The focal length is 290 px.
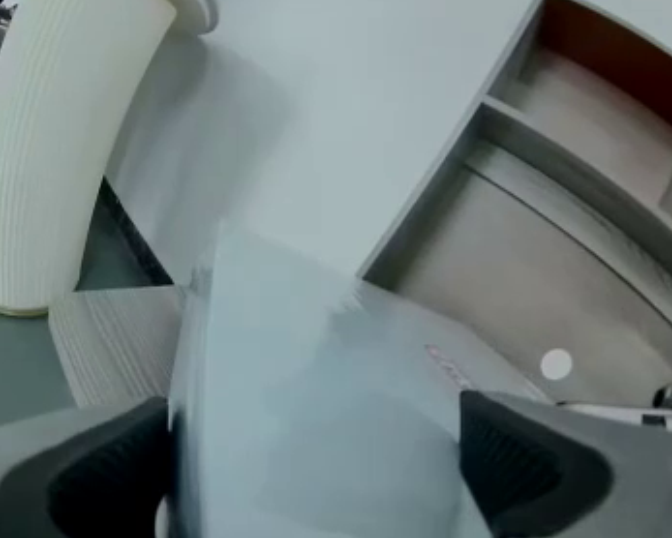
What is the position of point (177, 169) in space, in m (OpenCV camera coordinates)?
(-0.474, -0.299, 0.779)

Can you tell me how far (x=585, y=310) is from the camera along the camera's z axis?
0.374 metres

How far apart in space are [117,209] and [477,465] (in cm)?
131.6

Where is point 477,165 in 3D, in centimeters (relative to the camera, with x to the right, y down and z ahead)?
(22.7, -16.4, 42.9)

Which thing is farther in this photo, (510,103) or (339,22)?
(339,22)

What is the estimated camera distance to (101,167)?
1.729 feet

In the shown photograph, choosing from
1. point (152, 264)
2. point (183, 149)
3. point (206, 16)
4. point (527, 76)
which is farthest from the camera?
point (152, 264)

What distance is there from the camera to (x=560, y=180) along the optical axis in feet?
1.181

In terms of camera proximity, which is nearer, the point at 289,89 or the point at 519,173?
the point at 519,173

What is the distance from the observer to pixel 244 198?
26.11 inches

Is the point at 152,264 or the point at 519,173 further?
the point at 152,264

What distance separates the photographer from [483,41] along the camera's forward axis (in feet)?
1.382

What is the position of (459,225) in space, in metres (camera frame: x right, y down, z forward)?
(0.203, -0.071, 0.457)

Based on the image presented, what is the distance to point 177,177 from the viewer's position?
78.1 cm

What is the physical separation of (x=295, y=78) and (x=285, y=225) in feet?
1.132

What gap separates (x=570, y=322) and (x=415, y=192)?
0.320 meters

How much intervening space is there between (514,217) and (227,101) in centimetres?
72.8

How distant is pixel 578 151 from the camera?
10.67 inches

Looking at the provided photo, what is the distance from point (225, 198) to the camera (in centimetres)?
69.2

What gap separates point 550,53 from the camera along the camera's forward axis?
36.5cm

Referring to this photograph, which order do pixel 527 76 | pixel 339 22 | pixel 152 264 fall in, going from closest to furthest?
pixel 527 76
pixel 339 22
pixel 152 264

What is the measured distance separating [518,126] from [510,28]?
0.288m

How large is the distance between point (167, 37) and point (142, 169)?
534 mm
